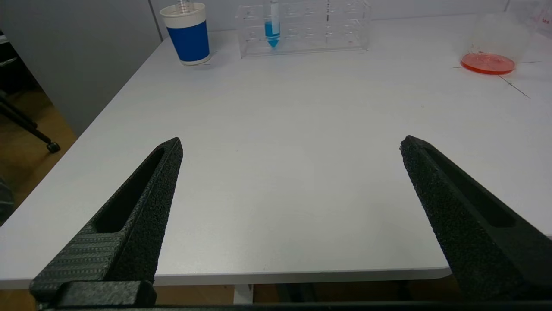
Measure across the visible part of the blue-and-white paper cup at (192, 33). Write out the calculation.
Actual size ≈ 6.3 cm
Endpoints: (170, 36), (207, 32)
Size in pixels = √((207 − 170)² + (36 − 32)²) = 37 px
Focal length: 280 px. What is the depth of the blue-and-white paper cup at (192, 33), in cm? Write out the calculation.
Distance = focal length × actual size / size in pixels = 280 × 6.3 / 37 = 47.7 cm
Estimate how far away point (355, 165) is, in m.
0.292
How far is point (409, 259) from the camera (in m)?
0.214
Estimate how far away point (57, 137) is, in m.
1.727
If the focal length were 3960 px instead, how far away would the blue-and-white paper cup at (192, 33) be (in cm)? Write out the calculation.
Distance = focal length × actual size / size in pixels = 3960 × 6.3 / 37 = 674.3 cm
